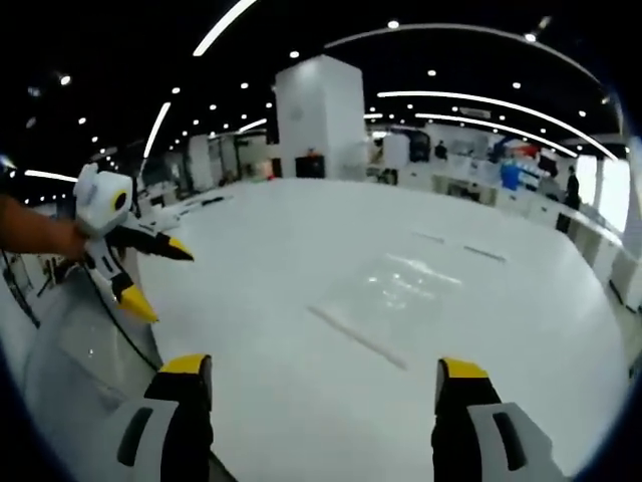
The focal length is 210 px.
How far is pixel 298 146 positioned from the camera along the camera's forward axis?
8.277ft

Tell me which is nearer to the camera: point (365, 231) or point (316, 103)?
point (365, 231)

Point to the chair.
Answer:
(70, 351)

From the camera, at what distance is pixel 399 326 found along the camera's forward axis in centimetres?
25.5

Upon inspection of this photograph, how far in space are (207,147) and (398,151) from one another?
445.3cm

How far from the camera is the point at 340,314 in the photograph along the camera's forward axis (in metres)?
0.285

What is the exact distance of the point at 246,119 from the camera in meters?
4.228

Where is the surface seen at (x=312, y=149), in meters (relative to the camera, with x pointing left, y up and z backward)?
(0.121, 1.292, -2.378)

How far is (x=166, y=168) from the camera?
368.7 centimetres

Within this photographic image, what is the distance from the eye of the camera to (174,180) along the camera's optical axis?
3.861m

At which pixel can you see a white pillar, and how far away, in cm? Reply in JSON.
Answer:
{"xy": [316, 121], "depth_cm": 216.8}

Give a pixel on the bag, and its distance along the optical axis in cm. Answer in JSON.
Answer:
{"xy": [396, 296], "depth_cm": 30.8}

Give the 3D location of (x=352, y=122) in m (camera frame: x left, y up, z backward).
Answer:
(-0.384, 1.680, -2.299)

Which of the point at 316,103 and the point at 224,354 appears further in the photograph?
the point at 316,103

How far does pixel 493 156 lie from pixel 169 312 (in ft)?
19.475

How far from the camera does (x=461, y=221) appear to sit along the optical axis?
1.940 feet

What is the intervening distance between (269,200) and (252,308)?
2.299 feet

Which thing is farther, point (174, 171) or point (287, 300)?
point (174, 171)

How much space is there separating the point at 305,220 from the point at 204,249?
1.001 ft

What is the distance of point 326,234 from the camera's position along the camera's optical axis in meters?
0.532
